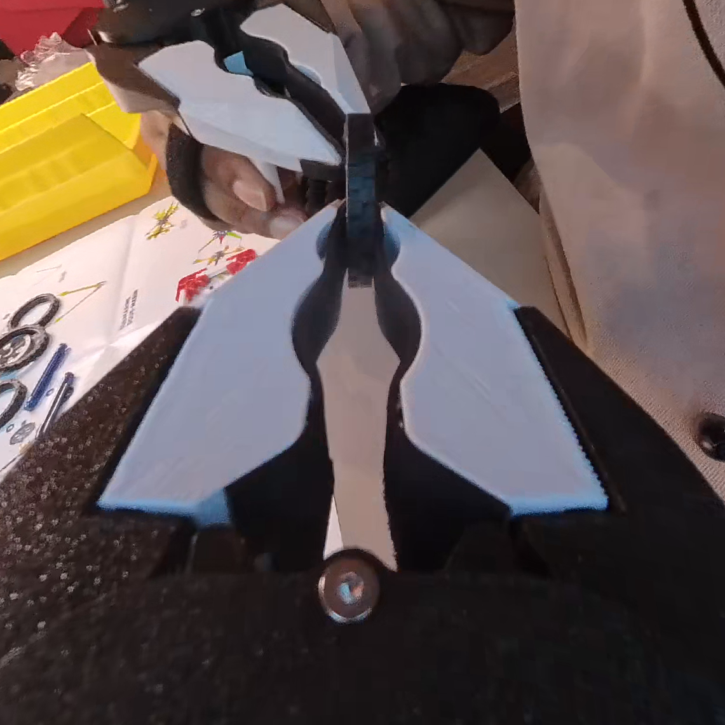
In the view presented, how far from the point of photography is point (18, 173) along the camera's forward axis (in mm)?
466

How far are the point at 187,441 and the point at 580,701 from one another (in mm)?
53

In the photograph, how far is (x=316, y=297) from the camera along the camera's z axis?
0.10 m

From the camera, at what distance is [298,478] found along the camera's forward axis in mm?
74

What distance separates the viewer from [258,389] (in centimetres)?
8.2

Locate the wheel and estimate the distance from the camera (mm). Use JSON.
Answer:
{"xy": [362, 176], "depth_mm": 120}

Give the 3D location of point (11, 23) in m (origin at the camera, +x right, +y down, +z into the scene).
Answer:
(-0.648, -0.622, 0.836)

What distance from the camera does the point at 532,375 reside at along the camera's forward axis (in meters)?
0.09

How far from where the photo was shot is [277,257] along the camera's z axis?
10.9cm

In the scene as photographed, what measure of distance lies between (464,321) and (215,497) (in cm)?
5.1

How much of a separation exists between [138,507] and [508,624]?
4.5 centimetres

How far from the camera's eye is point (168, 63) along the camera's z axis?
0.17 meters

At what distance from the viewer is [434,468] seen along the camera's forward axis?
0.07 metres

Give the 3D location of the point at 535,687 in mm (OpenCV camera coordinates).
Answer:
(15, 28, 52)
